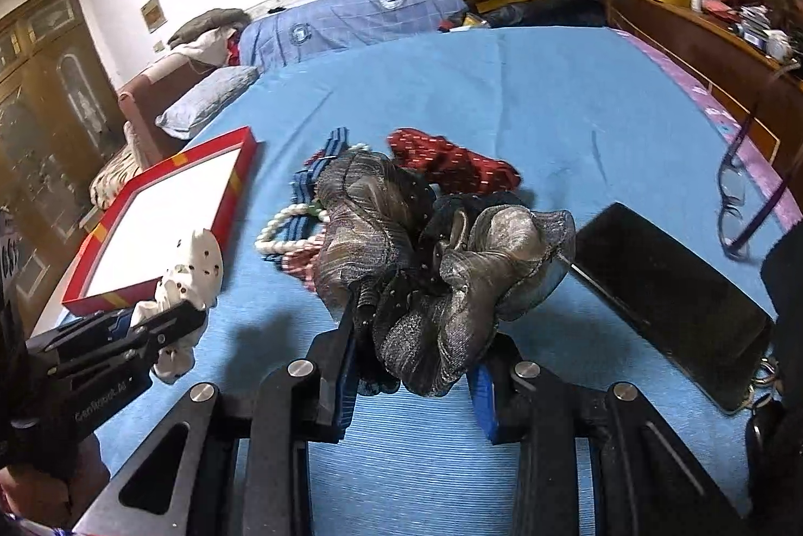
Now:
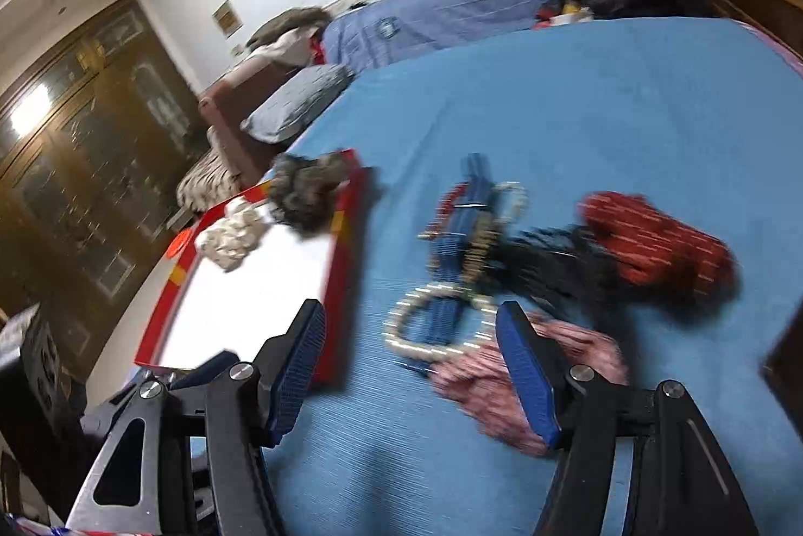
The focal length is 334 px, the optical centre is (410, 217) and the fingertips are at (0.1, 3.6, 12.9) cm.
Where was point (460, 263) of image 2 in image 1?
[311, 193]
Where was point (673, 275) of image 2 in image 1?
[457, 181]
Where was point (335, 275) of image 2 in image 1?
[225, 209]
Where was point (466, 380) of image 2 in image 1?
[305, 258]
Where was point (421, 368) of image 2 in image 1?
[277, 259]
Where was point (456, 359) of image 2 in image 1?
[299, 247]
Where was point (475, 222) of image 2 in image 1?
[326, 166]
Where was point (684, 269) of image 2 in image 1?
[464, 176]
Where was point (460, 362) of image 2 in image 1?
[300, 246]
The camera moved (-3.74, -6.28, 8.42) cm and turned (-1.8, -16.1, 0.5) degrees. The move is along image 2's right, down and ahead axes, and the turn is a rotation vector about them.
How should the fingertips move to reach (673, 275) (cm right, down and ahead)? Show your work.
Same point in image 1: (457, 181)
Lens distortion: too large to triangulate
Depth by eye: about 12.6 cm
Right of the camera: about 13.1 cm
Down from the camera: about 2.9 cm
From the fingertips = (right, down, depth) - fingertips = (13.1, 2.9, 12.6) - (0.1, 3.6, 12.9) = (13.0, -0.7, -0.3) cm
Between the fingers? no
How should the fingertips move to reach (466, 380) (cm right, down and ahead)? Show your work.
Same point in image 1: (305, 258)
Lens distortion: too large to triangulate
Depth by eye: about 15.6 cm
Right of the camera: about 2.9 cm
Down from the camera: about 8.4 cm
From the fingertips = (right, down, depth) - fingertips = (2.9, 8.4, 15.6) - (0.1, 3.6, 12.9) = (2.8, 4.8, 2.7) cm
Between the fingers? no
